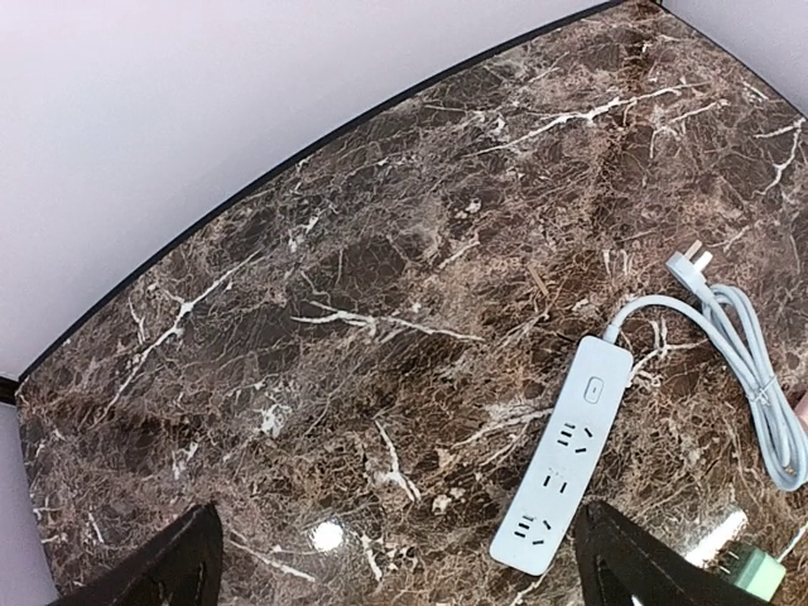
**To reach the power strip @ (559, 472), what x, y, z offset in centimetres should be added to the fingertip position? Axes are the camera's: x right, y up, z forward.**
(11.1, -6.1, 17.4)

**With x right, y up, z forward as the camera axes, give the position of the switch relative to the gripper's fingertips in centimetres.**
(13.8, -0.7, 18.6)

